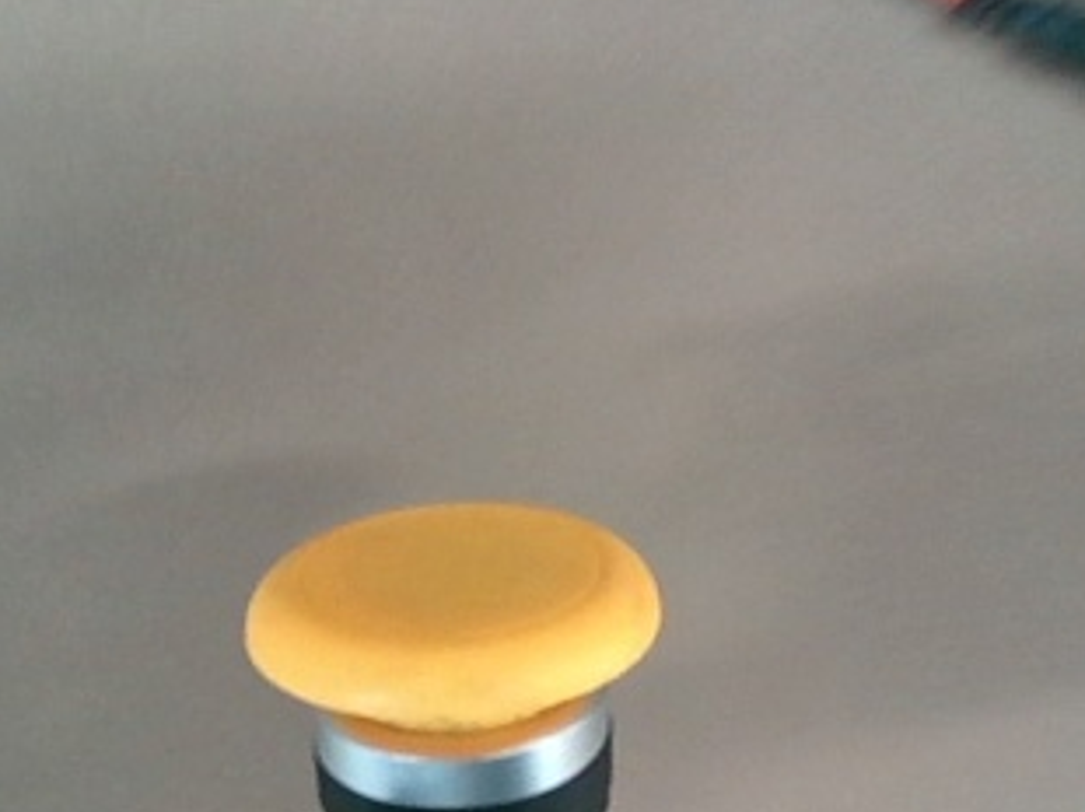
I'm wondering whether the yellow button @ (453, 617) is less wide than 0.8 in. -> No
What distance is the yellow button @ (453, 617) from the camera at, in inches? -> 4.8 in
